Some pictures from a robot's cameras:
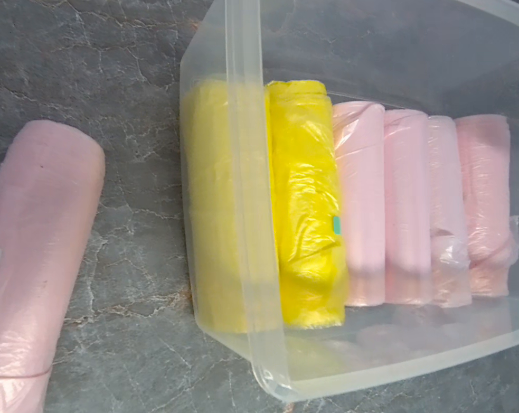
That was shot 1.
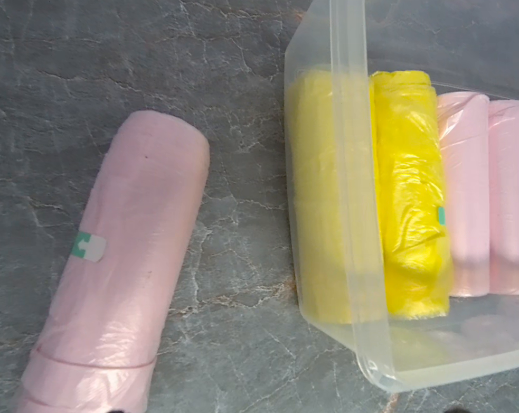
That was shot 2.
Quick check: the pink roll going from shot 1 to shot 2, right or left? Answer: right
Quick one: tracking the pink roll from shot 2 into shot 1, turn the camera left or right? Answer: left
